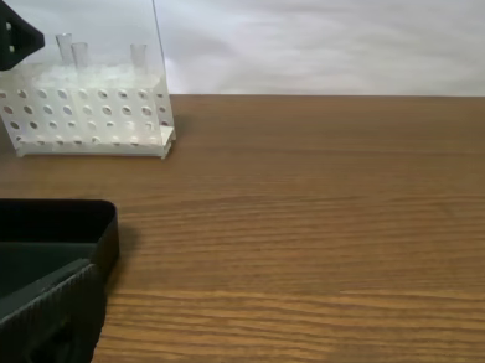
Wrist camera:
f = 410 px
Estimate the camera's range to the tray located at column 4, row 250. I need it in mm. 347 mm.
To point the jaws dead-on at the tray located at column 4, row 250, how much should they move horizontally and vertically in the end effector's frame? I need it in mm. Left: 257 mm, down: 158 mm.
